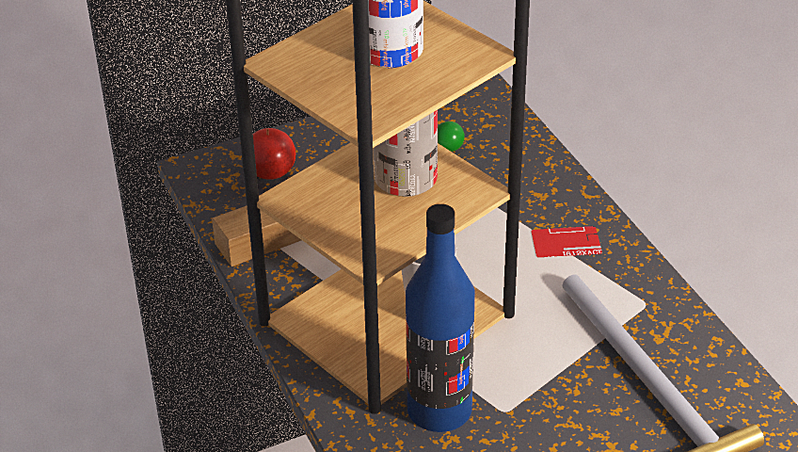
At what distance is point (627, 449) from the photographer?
1.776 meters

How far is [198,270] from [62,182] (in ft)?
3.563

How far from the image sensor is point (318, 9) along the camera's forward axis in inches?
95.63

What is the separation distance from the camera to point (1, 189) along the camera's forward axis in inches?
142.09

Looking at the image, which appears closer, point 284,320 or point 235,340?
point 284,320

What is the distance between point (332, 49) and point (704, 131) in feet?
7.198

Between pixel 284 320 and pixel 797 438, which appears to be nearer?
pixel 797 438

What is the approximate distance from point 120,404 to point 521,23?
1703mm

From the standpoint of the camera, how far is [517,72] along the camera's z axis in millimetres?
1691

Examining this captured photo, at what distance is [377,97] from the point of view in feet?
5.347

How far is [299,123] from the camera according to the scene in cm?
224.2

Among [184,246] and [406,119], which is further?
[184,246]

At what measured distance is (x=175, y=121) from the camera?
2438mm

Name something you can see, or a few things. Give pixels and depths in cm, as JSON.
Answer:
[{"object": "ball", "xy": [450, 136], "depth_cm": 215.9}]

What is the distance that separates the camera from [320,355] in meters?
1.883

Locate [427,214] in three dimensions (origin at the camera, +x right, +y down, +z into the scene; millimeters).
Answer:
(30, -12, 1628)

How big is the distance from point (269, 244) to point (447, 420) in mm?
382

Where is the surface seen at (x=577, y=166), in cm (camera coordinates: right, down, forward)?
(24.7, -8.3, 216.1)
